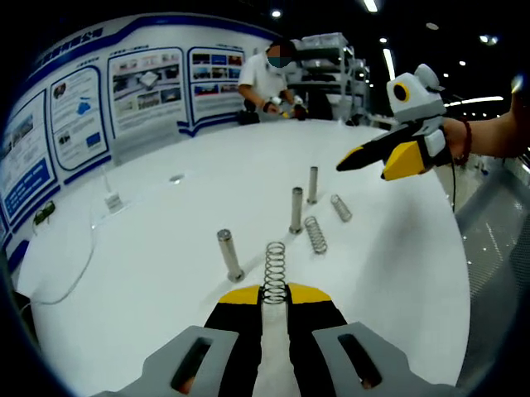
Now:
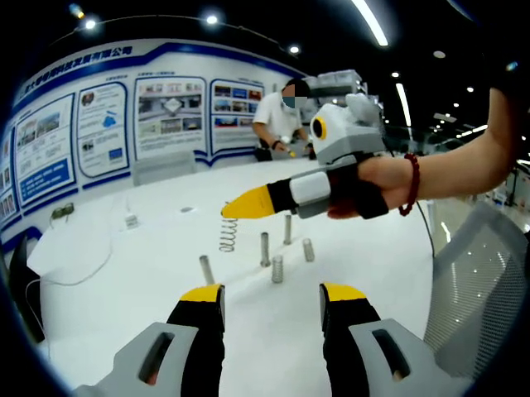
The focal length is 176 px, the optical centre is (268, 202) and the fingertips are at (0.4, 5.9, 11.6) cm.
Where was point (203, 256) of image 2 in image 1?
[221, 231]
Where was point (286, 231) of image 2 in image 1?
[311, 187]
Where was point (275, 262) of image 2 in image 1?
[309, 227]
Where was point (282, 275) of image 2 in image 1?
[324, 243]
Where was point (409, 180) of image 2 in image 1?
[464, 139]
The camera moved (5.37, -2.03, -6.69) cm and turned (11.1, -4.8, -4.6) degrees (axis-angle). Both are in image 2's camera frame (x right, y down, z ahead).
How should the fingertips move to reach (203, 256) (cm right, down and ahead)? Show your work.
Match in image 1: (221, 231)
Lens distortion: too large to triangulate
Depth ≈ 20.1 cm
Right of the camera ≈ -8.2 cm
Down from the camera ≈ 6.7 cm
From the fingertips = (right, down, depth) - fingertips = (-8.2, 6.7, 20.1) - (0.4, 5.9, 11.6) = (-8.6, 0.8, 8.5) cm
Would the fingertips close on that exact spot? no
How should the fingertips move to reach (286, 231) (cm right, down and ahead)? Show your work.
Match in image 1: (311, 187)
Lens distortion: small
With the camera's turn undone = (311, 187) rotated by (-11.1, 4.8, 4.6) degrees = (327, 225)
Parallax in x = 327 - 286 = 41 px
Pixels from centre = 327 - 268 = 59 px
Depth = (focal length · move right - pixels from centre · move ahead) / parallax = (176 · 5.37 - 59 · (-6.69)) / 41 = (945.12 - (-394.71)) / 41 = 1339.83 / 41 = 32.7 cm
Right of the camera = (x - centre x) · depth / focal length = (286 - 268) · 32.7 / 176 = 3.3 cm
Down from the camera = (y - centre y) · depth / focal length = (231 - 202) · 32.7 / 176 = 5.4 cm
From the fingertips = (right, down, depth) - fingertips = (3.3, 5.4, 32.7) - (0.4, 5.9, 11.6) = (2.9, -0.5, 21.1) cm
Would the fingertips close on that exact spot? no
